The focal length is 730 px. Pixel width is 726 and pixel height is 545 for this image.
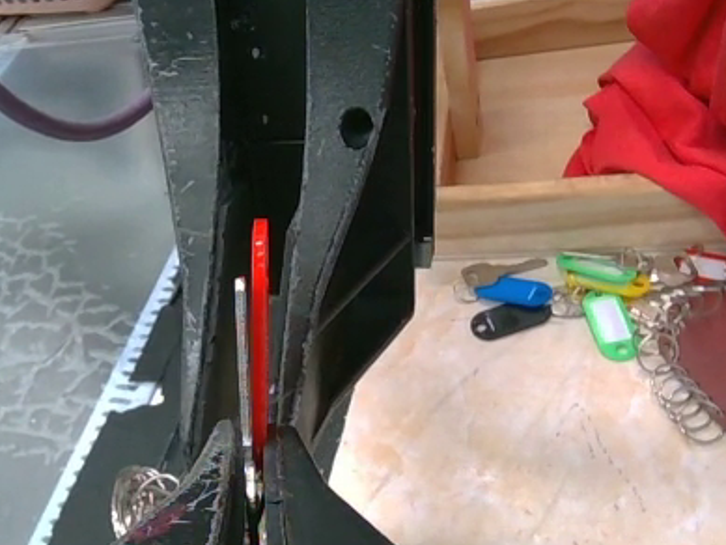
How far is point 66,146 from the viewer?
686 mm

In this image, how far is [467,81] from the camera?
51.7 cm

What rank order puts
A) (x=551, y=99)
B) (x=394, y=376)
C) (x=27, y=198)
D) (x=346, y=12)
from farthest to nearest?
(x=27, y=198) > (x=551, y=99) > (x=394, y=376) > (x=346, y=12)

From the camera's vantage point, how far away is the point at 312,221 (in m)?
0.17

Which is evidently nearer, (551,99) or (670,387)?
(670,387)

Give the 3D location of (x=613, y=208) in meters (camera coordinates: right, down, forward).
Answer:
(0.146, -0.037, 0.452)

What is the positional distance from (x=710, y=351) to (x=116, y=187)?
0.47m

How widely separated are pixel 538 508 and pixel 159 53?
0.30m

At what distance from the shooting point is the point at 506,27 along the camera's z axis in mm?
621

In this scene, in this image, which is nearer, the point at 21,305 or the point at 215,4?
the point at 215,4

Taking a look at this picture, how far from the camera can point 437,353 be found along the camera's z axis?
450 millimetres

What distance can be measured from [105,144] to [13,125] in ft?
0.44

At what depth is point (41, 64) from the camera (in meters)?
0.81

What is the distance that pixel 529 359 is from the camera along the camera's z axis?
1.429ft

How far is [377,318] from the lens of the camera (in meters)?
0.20

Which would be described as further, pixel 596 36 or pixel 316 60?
pixel 596 36

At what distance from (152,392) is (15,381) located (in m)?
0.11

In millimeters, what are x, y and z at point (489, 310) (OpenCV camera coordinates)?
(77, 24, 460)

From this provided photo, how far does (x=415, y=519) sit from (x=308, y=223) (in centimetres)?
25.9

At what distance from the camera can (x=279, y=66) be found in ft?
0.60

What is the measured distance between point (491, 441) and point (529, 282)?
0.11m

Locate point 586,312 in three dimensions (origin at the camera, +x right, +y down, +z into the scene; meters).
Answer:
(0.131, 0.024, 0.445)

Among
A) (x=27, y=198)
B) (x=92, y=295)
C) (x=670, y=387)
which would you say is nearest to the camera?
(x=670, y=387)
